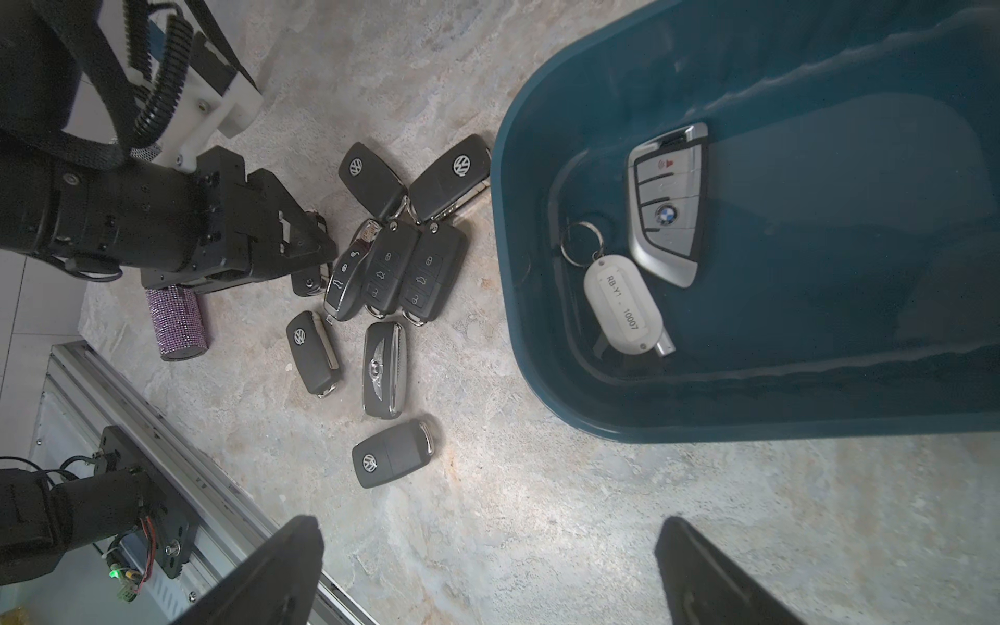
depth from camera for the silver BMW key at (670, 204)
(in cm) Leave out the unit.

18.6

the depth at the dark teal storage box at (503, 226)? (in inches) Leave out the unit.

6.7

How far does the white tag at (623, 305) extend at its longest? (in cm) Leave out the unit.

5.5

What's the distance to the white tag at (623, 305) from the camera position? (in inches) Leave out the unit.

7.6

